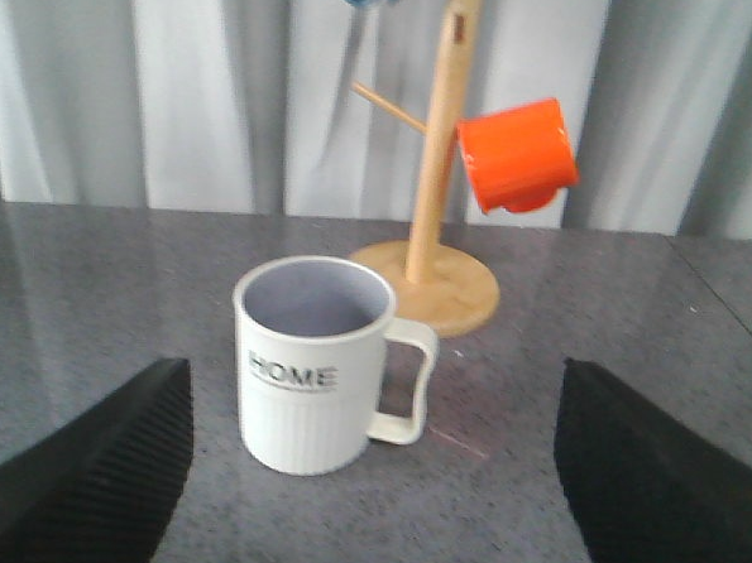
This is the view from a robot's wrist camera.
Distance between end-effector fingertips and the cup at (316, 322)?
26.3cm
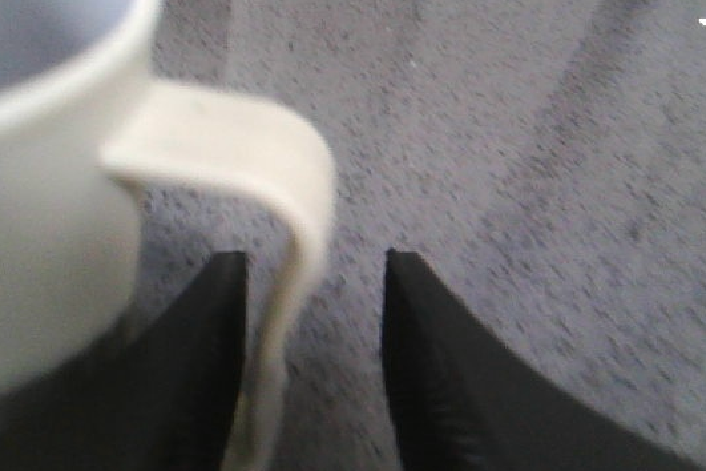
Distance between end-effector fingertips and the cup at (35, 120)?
7.2cm
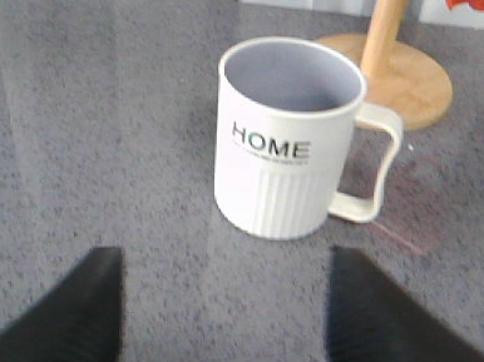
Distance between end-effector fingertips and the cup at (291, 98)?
29.0cm
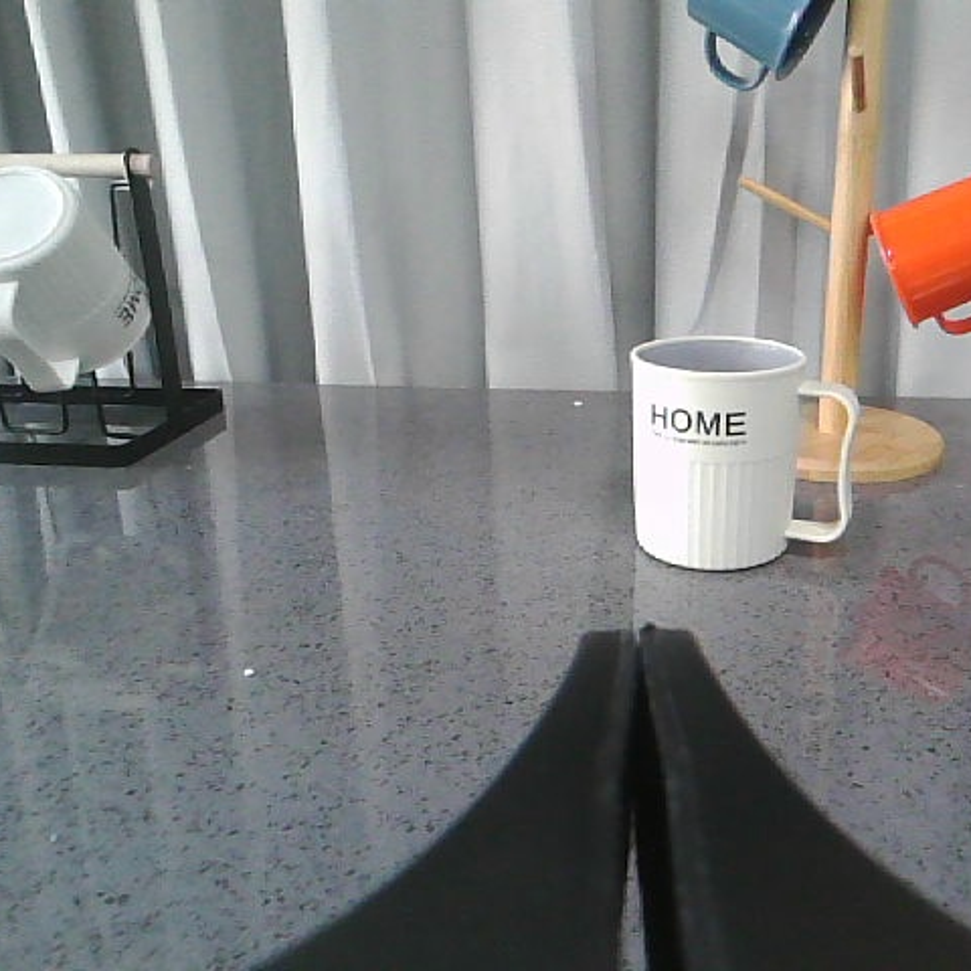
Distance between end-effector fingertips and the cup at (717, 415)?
32.6cm
